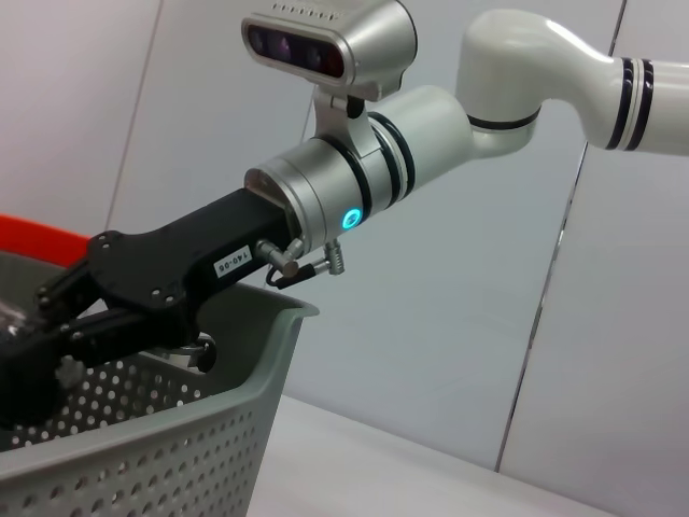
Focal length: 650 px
Q1. how far away is the point at (341, 283) from the camera in this shot
No need to be exact.
A1. 94 cm

Q2. how far away is the point at (455, 350) from the camera in this shot
No need to be exact.
A2. 88 cm

Q3. how far away is the point at (417, 254) from the camera in this shot
No need to be exact.
A3. 91 cm

Q4. how far away is the point at (491, 501) from the camera in this shot
No need to be exact.
A4. 73 cm

Q5. how far away is the point at (282, 383) from the camera in this shot
No need to be exact.
A5. 36 cm

Q6. how far away is the point at (457, 201) from the camera in this shot
No need to be exact.
A6. 90 cm

Q7. How far from the point at (341, 283) is the point at (417, 254)? No need to be exact.
A7. 12 cm

Q8. How far is the point at (30, 296) from me, looking through this camera? No need to be exact.
A8. 45 cm

